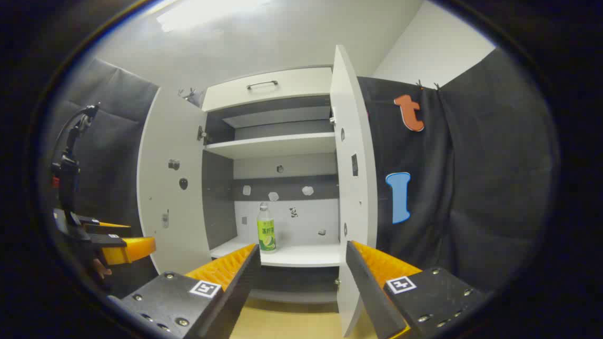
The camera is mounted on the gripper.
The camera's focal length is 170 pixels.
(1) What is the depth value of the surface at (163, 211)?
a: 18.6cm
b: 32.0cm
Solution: b: 32.0cm
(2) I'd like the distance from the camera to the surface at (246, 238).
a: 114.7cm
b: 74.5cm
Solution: b: 74.5cm
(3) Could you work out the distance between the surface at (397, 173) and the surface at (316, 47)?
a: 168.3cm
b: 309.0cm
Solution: a: 168.3cm
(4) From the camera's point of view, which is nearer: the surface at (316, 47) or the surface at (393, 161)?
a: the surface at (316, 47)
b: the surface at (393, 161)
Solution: b: the surface at (393, 161)
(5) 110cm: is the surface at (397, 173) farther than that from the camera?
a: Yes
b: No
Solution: b: No
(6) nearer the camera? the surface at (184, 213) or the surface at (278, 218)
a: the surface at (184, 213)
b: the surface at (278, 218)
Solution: a: the surface at (184, 213)
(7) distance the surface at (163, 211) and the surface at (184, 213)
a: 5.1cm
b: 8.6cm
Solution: b: 8.6cm
